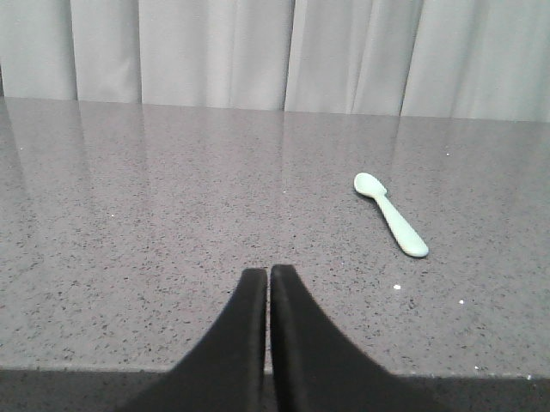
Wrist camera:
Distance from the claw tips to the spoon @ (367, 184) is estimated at 36.5 cm.
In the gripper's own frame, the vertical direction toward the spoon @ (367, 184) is down.
